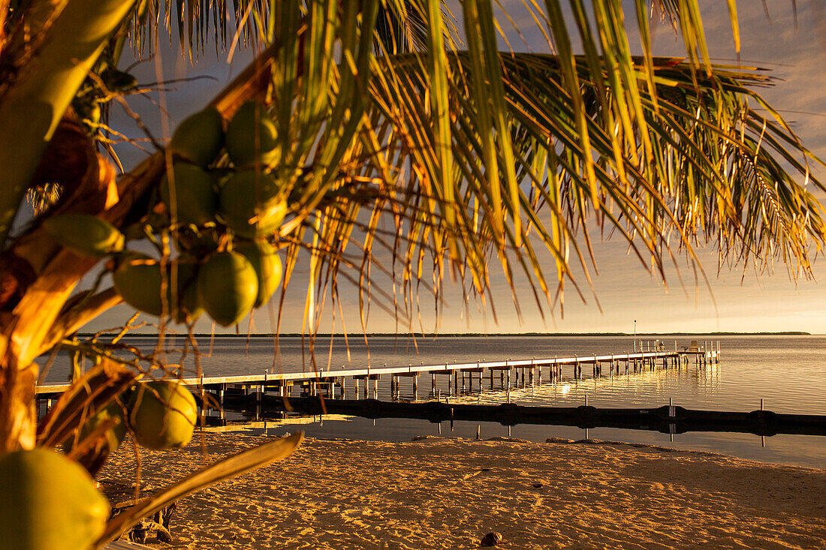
how far away is the spot at pixel (244, 278) from the coconut cluster at (203, 223)
Report lengths in metres. Number only.
=> 0.17
Is distance camera to the coconut cluster at (203, 223) smaller than 4 metres?
=> Yes.
For this image, is the green coconut at (149, 287) less than 5 metres away from the camera?
=> Yes.
What's the camera's distance to the spot at pixel (244, 278) (metres)? Number only.
=> 1.93
Find the distance between the spot at pixel (211, 181) and the camera. Report lengths in metres. Number only.
=> 1.94
How far is the green coconut at (149, 287) to the spot at pixel (258, 216) (metres)? Number only.
=> 0.30
Any idea how far the spot at pixel (211, 181) is from the spot at pixel (57, 284) (metres)? Number only.
=> 0.49
